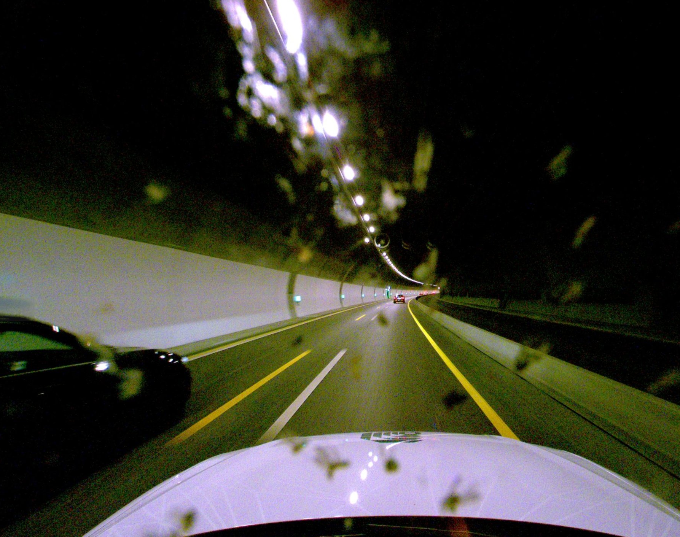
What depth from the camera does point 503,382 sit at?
5810 mm

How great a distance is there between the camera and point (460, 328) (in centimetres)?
1203

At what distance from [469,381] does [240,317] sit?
1297 centimetres

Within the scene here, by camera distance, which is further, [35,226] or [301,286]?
[301,286]

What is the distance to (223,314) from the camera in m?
15.6

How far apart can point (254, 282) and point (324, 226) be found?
720 cm

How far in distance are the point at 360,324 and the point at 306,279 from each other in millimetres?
11473

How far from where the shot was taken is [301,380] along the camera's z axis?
656 cm

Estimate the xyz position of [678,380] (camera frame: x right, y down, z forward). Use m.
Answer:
(5.61, 1.82, 5.37)

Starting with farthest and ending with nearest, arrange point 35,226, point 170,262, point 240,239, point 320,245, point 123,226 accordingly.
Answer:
point 320,245
point 240,239
point 170,262
point 123,226
point 35,226

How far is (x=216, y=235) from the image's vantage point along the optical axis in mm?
14176

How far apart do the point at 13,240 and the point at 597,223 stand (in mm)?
18836

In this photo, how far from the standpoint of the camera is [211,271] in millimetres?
14868

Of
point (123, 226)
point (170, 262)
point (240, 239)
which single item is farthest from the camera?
point (240, 239)

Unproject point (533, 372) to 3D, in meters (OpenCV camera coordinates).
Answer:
(3.18, 1.68, 5.64)

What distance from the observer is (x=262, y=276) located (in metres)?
20.1

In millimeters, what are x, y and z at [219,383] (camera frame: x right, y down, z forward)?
(-2063, 2000, 6633)

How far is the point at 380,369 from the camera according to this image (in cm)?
726

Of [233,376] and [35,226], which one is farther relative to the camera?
[35,226]

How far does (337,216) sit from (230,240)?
10.2 m

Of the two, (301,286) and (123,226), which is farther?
(301,286)

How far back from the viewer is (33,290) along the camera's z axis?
8.02 m

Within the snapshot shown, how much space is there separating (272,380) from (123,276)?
5.96 m
